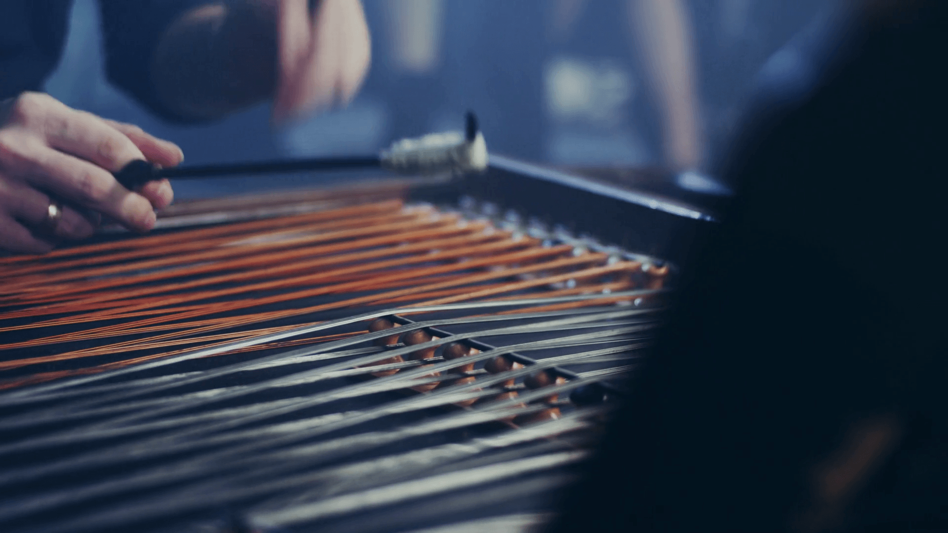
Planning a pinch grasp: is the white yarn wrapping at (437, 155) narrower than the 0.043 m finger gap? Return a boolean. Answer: True
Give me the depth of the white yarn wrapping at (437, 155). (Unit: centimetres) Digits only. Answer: 52
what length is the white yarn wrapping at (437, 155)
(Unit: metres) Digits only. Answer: 0.06
